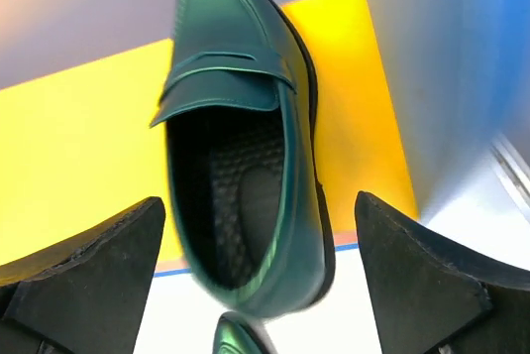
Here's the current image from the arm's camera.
Considering the glossy dark green loafer at [238, 102] and the green leather at [238, 58], the one nearest the gripper tips turns out to be the glossy dark green loafer.
The distance separating the yellow board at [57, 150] from the fingertips is 28 centimetres.
